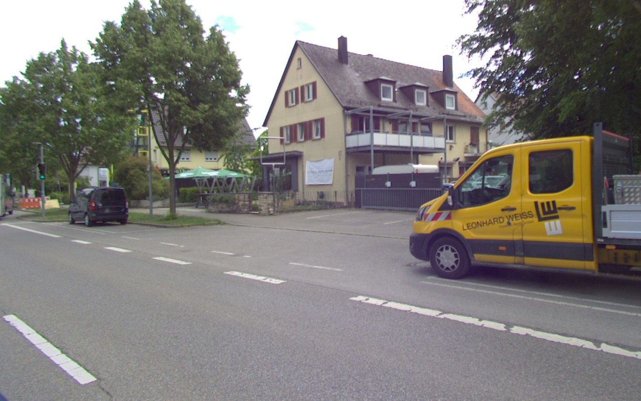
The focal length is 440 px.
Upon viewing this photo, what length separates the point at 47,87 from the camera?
3092 cm

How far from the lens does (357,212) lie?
76.1ft

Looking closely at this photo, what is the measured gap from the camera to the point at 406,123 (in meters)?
32.9

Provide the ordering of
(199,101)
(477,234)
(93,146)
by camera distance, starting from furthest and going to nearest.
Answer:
(93,146)
(199,101)
(477,234)

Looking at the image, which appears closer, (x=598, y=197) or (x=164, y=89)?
(x=598, y=197)

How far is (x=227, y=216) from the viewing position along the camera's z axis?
2422 centimetres

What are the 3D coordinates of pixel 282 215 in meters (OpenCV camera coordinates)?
(-1.93, 0.74, 22.98)

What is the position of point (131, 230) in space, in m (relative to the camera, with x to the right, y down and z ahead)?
(-7.82, 1.22, 19.19)

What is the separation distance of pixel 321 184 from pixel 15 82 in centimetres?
2168

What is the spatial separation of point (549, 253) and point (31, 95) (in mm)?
33184

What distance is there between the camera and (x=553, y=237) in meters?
5.98

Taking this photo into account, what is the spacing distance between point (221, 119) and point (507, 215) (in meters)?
16.1

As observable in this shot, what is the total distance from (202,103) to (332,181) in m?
11.2

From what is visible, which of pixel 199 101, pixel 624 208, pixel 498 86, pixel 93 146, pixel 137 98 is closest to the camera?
pixel 624 208

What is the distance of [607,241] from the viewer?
550cm

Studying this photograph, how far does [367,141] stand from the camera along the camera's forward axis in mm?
26761

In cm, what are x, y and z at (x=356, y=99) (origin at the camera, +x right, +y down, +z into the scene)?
(241, -659, 2956)

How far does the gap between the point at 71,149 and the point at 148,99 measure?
14299 millimetres

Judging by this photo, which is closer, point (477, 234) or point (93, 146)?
point (477, 234)

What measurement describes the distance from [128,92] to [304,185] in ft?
55.4

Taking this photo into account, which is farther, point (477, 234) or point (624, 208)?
point (477, 234)

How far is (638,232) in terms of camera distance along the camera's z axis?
16.9 ft

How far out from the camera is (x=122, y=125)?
32812mm
